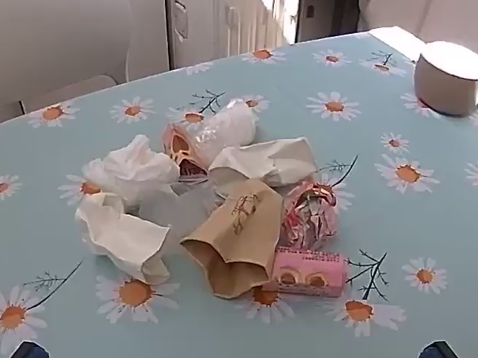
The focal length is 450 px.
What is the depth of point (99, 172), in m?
0.371
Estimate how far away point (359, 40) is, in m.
0.681
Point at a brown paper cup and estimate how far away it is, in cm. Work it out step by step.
Pixel: (234, 247)
Edge pixels: (207, 280), (282, 200)
Size in the image = sqrt((282 - 207)^2 + (280 - 200)^2) = 110 px
Real size ≈ 8.7 cm
Distance = focal length * real size / size in the image = 450 * 8.7 / 110 = 35.6 cm
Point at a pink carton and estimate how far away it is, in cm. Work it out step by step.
Pixel: (300, 273)
Edge pixels: (273, 269), (345, 277)
Size in the image = sqrt((345 - 273)^2 + (277 - 269)^2) = 72 px
Real size ≈ 5.5 cm
Distance = focal length * real size / size in the image = 450 * 5.5 / 72 = 34.4 cm
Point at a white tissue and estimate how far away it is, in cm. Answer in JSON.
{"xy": [132, 243], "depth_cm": 33.9}
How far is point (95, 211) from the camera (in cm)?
35.3
